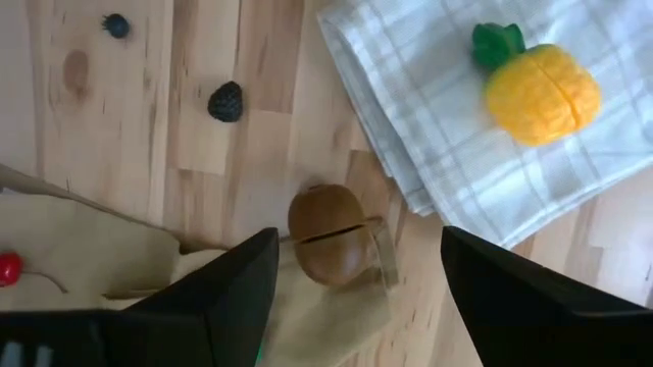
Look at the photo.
Prompt: How should the gripper move laterally to back off from the white checked cloth located at (459, 134): to the right or to the left?
Response: left

Prompt: The round brown kiwi ball located at (329, 248) is the goal: which vertical direction on screen gets the white checked cloth located at (459, 134) there?
Response: down

Prompt: In this photo, is the gripper on the right or the left side of the round brown kiwi ball located at (329, 248)?
Response: right

